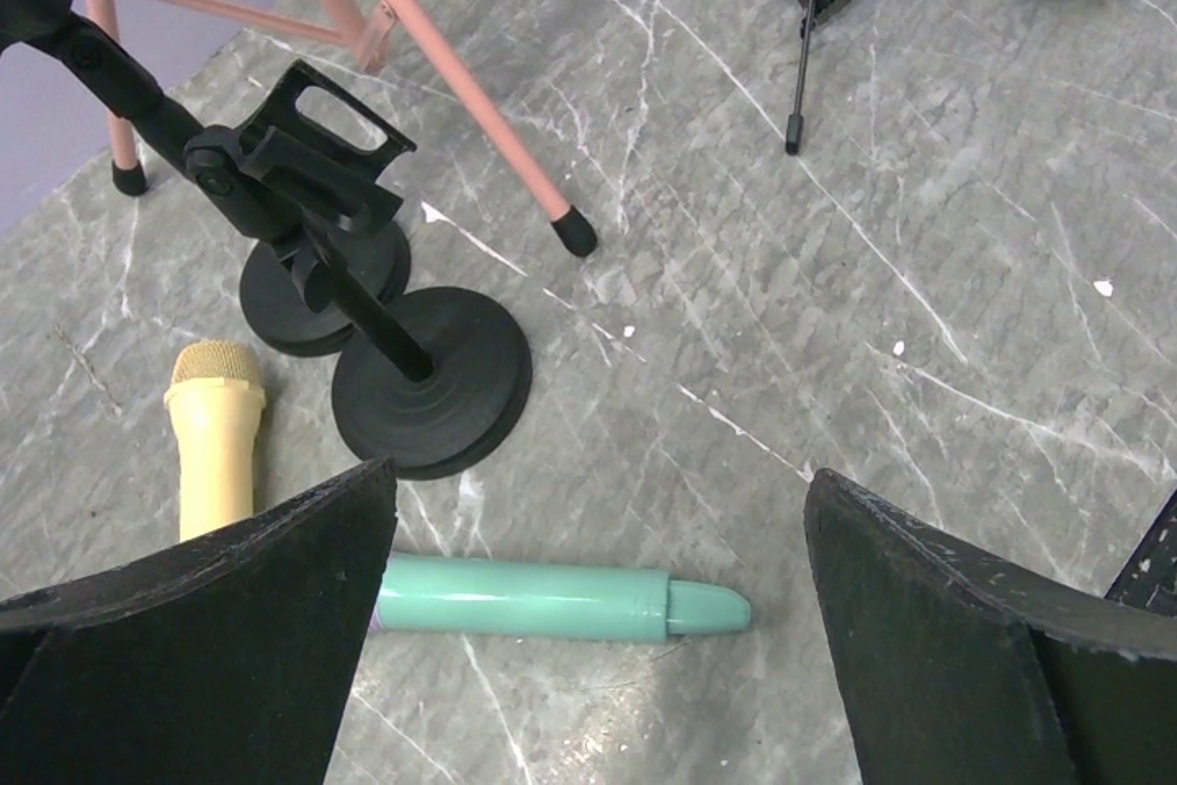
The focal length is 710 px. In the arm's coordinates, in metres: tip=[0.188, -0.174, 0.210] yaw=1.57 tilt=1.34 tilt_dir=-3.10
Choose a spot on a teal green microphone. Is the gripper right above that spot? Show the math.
Teal green microphone: at (448, 596)
Going straight down, the gripper lands at: (683, 610)
Offset right in the picture ≈ -0.106 m
Offset up in the picture ≈ 0.007 m
Picture right, in the arm's axes = (cos(yaw), sin(yaw)) = (cos(1.57), sin(1.57)) = (0.001, 1.000)
Picture up, in the arm's axes = (-sin(yaw), cos(yaw)) = (-1.000, 0.001)
Move = offset right · picture right + offset up · picture up = -0.106 · (0.001, 1.000) + 0.007 · (-1.000, 0.001) = (-0.007, -0.106) m
Target = tip + move = (0.188, -0.174) + (-0.007, -0.106) = (0.181, -0.280) m
Length of the move = √((-0.007)² + (-0.106)²) = 0.106 m
Lined up (within 0.02 m)? 0.106 ≥ 0.02, so no
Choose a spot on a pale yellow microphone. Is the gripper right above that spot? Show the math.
Pale yellow microphone: at (213, 399)
Going straight down, the gripper lands at: (683, 610)
Offset right in the picture ≈ -0.248 m
Offset up in the picture ≈ 0.109 m
Picture right, in the arm's axes = (cos(yaw), sin(yaw)) = (cos(1.57), sin(1.57)) = (0.001, 1.000)
Picture up, in the arm's axes = (-sin(yaw), cos(yaw)) = (-1.000, 0.001)
Move = offset right · picture right + offset up · picture up = -0.248 · (0.001, 1.000) + 0.109 · (-1.000, 0.001) = (-0.109, -0.248) m
Target = tip + move = (0.188, -0.174) + (-0.109, -0.248) = (0.079, -0.422) m
Length of the move = √((-0.109)² + (-0.248)²) = 0.271 m
Lined up (within 0.02 m)? 0.271 ≥ 0.02, so no
